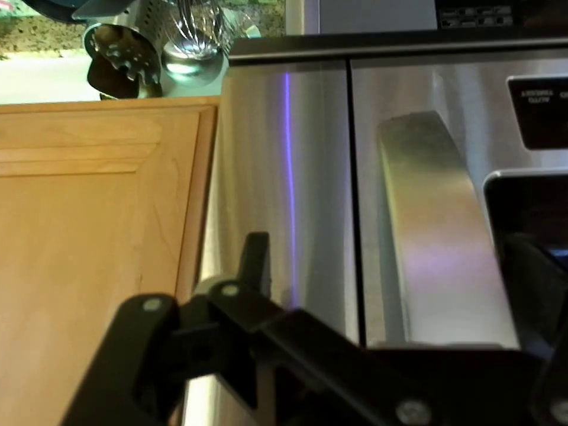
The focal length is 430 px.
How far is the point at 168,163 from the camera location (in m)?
0.335

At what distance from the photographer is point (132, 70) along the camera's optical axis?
64.4 centimetres

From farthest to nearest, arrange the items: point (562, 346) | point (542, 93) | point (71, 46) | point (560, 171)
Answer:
1. point (71, 46)
2. point (542, 93)
3. point (560, 171)
4. point (562, 346)

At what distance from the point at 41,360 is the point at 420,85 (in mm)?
292

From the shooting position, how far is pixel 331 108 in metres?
0.241

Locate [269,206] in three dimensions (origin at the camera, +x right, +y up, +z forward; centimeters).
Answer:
(-0.7, 0.3, 21.4)

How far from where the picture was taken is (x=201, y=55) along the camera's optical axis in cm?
67.0

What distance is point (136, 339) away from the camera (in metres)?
0.096

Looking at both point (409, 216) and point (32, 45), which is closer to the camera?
point (409, 216)

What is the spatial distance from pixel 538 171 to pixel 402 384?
174 mm

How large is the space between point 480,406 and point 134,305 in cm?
7.9

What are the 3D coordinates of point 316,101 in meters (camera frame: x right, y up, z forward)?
(0.018, 0.063, 0.244)

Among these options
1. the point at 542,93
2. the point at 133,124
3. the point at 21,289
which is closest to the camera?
the point at 542,93

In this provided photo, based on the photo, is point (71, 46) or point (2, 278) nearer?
point (2, 278)

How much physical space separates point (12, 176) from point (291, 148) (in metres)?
0.248

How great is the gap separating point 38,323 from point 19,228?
3.06 inches

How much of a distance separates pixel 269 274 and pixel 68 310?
0.214 meters

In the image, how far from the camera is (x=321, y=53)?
0.265 metres

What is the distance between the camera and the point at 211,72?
2.279 feet

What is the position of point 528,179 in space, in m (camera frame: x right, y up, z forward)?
(0.119, 0.016, 0.205)

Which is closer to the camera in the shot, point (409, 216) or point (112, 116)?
point (409, 216)

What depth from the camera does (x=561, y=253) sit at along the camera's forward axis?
0.674ft

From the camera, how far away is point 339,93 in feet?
0.806
